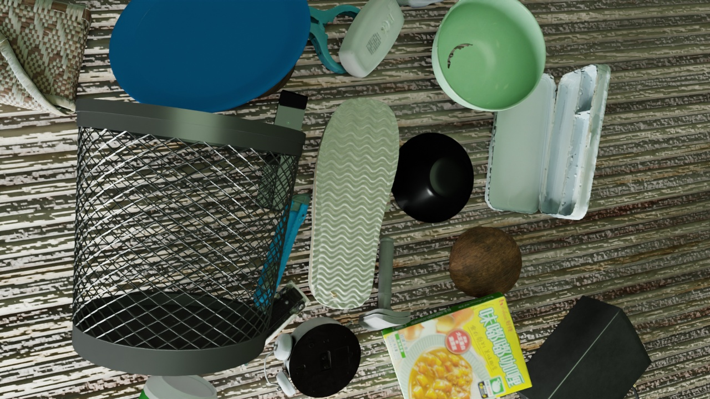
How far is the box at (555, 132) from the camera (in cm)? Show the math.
Edge pixels: (589, 64), (564, 219)
Actual size parallel to the image plane ≈ 21.0 cm
Size in pixels = √((589 − 564)² + (219 − 64)²) = 157 px
Focal length ≈ 510 px
Depth = focal length × actual size ÷ size in pixels = 510 × 21.0 ÷ 157 = 68.2 cm
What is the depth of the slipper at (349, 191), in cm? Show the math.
Edge pixels: (369, 98), (326, 307)
Actual size parallel to the image plane ≈ 27.0 cm
Size in pixels = √((369 − 326)² + (307 − 98)²) = 213 px
Depth = focal length × actual size ÷ size in pixels = 510 × 27.0 ÷ 213 = 64.6 cm
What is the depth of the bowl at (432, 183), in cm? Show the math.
Edge pixels: (431, 132), (431, 223)
Actual size parallel to the image plane ≈ 12.0 cm
Size in pixels = 223 − 132 = 91 px
Depth = focal length × actual size ÷ size in pixels = 510 × 12.0 ÷ 91 = 67.3 cm
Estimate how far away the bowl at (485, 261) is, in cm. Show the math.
Edge pixels: (449, 261), (522, 261)
Actual size parallel to the image plane ≈ 10.2 cm
Size in pixels = 522 − 449 = 73 px
Depth = focal length × actual size ÷ size in pixels = 510 × 10.2 ÷ 73 = 71.3 cm
